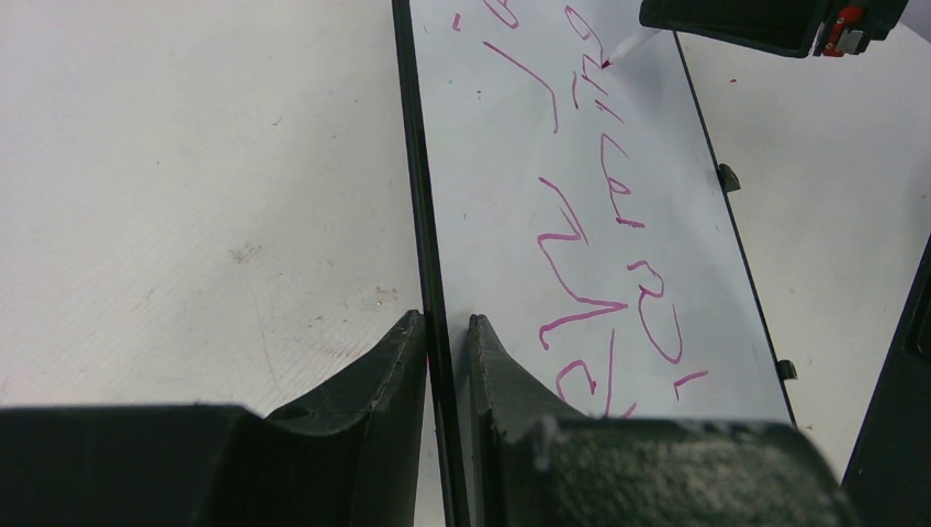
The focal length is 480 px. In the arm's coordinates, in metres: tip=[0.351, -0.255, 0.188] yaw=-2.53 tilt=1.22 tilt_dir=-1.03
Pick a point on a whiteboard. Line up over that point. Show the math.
Whiteboard: at (586, 236)
Where the gripper would land: (446, 323)
Error right in the image ≈ 0.067 m
Error up in the image ≈ 0.051 m
Image right, in the arm's axes = (cos(yaw), sin(yaw)) = (cos(-2.53), sin(-2.53)) = (-0.819, -0.574)
Image up, in the arm's axes = (-sin(yaw), cos(yaw)) = (0.574, -0.819)
Move = error right * image right + error up * image up = 0.067 * (-0.819, -0.574) + 0.051 * (0.574, -0.819) = (-0.026, -0.080) m
New position = tip + move = (0.351, -0.255) + (-0.026, -0.080) = (0.325, -0.335) m
Length of the move = sqrt((-0.026)^2 + (-0.080)^2) = 0.084 m
Lined up before the move (within 0.02 m)? 0.084 >= 0.02, so no
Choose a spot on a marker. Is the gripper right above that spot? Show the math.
Marker: at (618, 54)
Where the gripper would land: (446, 323)
Error right in the image ≈ 0.113 m
Error up in the image ≈ 0.188 m
Image right, in the arm's axes = (cos(yaw), sin(yaw)) = (cos(-2.53), sin(-2.53)) = (-0.819, -0.574)
Image up, in the arm's axes = (-sin(yaw), cos(yaw)) = (0.574, -0.819)
Move = error right * image right + error up * image up = 0.113 * (-0.819, -0.574) + 0.188 * (0.574, -0.819) = (0.015, -0.219) m
New position = tip + move = (0.351, -0.255) + (0.015, -0.219) = (0.366, -0.474) m
Length of the move = sqrt(0.015^2 + (-0.219)^2) = 0.220 m
Lined up (within 0.02 m)? 0.220 >= 0.02, so no
